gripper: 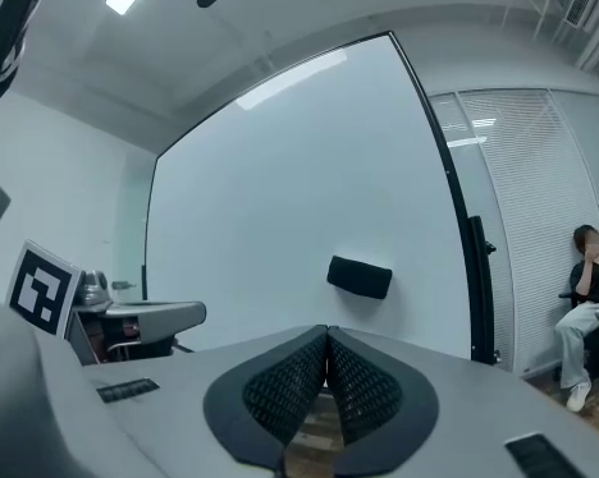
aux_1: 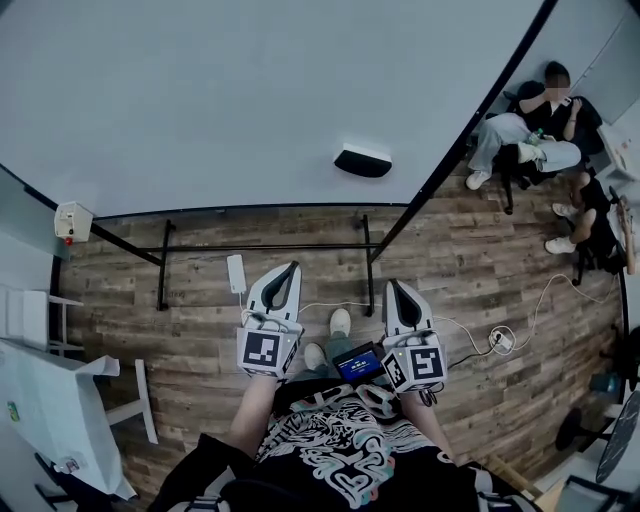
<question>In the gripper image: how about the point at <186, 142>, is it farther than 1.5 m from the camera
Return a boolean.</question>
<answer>False</answer>
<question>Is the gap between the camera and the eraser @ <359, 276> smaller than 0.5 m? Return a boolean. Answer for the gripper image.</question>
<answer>True</answer>
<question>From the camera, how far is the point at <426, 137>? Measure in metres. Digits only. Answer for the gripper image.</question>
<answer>0.286</answer>
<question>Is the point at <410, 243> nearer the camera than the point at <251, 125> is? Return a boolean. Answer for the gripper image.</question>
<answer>True</answer>
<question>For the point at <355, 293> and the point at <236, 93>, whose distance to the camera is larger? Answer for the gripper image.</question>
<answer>point at <236, 93></answer>
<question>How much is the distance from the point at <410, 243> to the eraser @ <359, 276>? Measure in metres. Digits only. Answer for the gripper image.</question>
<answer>0.105</answer>
